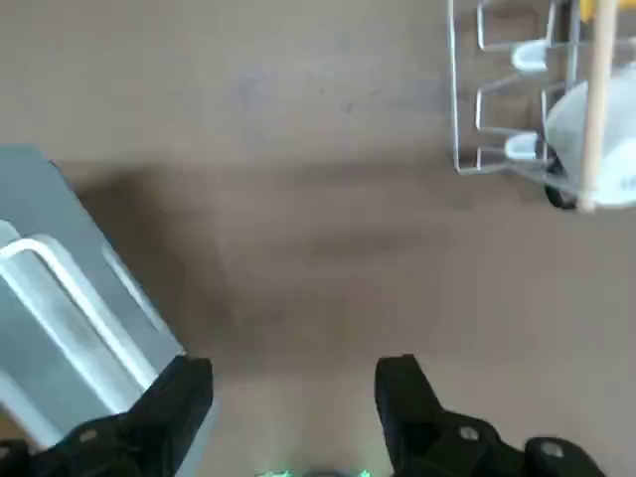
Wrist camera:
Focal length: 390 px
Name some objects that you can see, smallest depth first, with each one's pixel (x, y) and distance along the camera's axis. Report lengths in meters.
wooden stick: [605, 23], 0.268 m
white wire dish rack: [582, 149], 0.302 m
white bowl: [615, 184], 0.331 m

